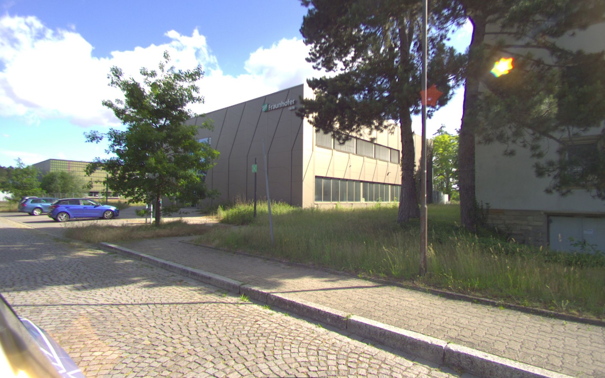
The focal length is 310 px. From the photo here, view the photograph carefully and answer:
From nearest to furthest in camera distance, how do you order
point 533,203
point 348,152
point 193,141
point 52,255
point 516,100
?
point 516,100 → point 52,255 → point 193,141 → point 533,203 → point 348,152

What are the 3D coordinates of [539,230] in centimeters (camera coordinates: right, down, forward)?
(1114, 191, 1448)

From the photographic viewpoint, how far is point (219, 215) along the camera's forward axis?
69.7 feet

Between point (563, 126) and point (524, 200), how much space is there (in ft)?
29.2

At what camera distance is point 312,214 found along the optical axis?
19.5 meters

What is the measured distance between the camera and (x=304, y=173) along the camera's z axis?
80.0 feet

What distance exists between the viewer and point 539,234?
14.5 meters

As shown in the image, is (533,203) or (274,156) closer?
(533,203)

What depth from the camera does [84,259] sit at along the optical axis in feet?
25.7

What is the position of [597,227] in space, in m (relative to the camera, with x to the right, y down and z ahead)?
(12.88, 1.67, 13.51)

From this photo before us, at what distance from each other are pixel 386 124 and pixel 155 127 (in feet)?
32.4

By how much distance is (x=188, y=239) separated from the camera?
10470 mm

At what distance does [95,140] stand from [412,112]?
37.5 ft

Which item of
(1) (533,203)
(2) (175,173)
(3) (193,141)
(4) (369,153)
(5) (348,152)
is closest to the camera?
(2) (175,173)

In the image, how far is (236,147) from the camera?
29.6 meters

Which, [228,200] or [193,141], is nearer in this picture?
[193,141]

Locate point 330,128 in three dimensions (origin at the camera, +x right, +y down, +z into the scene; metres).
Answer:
(1.36, -2.40, 12.96)

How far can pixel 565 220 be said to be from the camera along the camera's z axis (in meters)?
14.2

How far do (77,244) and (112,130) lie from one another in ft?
13.7

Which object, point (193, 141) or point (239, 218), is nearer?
point (193, 141)

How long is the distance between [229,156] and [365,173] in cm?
1350

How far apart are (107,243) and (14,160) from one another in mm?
34946

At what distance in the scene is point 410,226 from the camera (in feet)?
39.8
